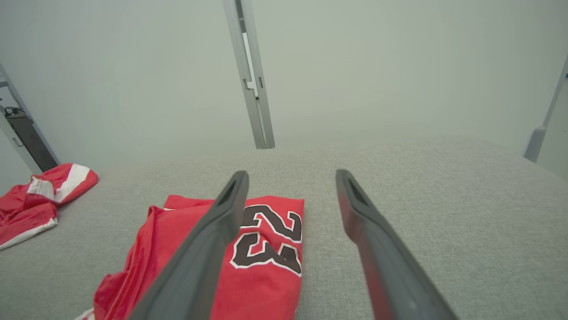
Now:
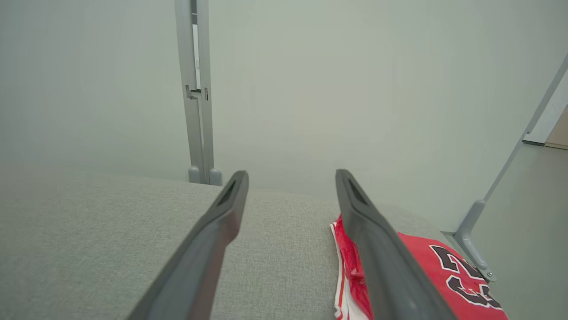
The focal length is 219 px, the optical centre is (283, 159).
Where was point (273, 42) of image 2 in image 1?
[309, 23]
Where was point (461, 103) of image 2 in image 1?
[497, 33]
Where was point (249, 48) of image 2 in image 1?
[290, 34]
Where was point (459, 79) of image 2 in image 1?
[489, 10]
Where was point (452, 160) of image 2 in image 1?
[502, 91]
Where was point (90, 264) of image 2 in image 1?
hidden
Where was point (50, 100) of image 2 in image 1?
[140, 118]
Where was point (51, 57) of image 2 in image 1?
[137, 82]
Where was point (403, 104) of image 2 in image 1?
[439, 47]
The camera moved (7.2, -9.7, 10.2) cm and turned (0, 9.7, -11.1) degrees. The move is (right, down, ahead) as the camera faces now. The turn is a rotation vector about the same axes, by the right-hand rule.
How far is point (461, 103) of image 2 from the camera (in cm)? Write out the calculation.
In image 1: (497, 33)
Lens distortion: too large to triangulate
Estimated depth: about 61.9 cm
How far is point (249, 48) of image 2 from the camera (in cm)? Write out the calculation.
In image 1: (290, 34)
Lens distortion: small
Without the rotation = (290, 34) rotated by (0, -9.7, 11.1) degrees = (277, 34)
Disparity in x = 277 - 249 = 28 px
Pixels from centre = 277 - 283 = -6 px
Depth = (focal length * move right - pixels from centre * move ahead) / disparity = (219 * 7.2 - (-6) * 10.2) / 28 = (1576.8 - (-61.2)) / 28 = 1638 / 28 = 58.5 cm
